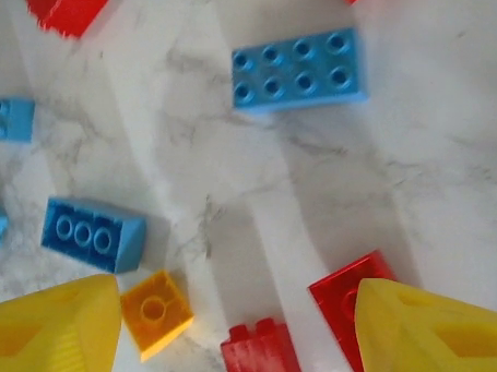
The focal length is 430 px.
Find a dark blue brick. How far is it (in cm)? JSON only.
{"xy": [94, 236], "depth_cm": 24.7}
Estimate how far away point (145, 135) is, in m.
0.265
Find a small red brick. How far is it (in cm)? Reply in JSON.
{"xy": [263, 357], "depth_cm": 19.8}
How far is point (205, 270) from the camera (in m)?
0.235
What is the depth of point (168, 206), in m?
0.251
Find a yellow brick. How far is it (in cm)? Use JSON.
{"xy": [154, 309], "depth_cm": 22.6}
